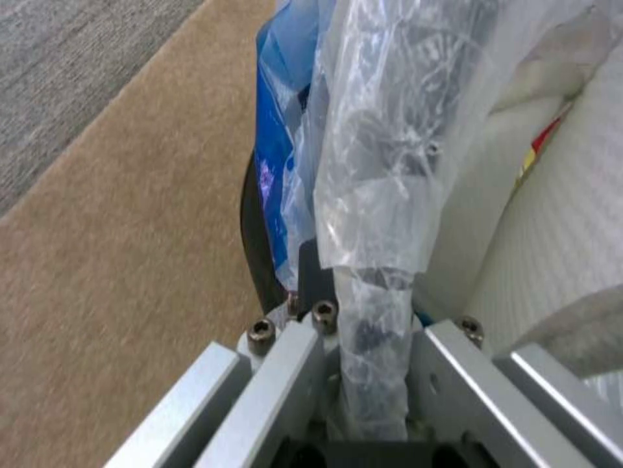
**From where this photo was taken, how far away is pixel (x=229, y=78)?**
Approx. 19.2 inches

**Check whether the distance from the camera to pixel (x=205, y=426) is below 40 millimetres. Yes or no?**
No

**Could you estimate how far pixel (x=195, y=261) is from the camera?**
Approx. 14.7 inches

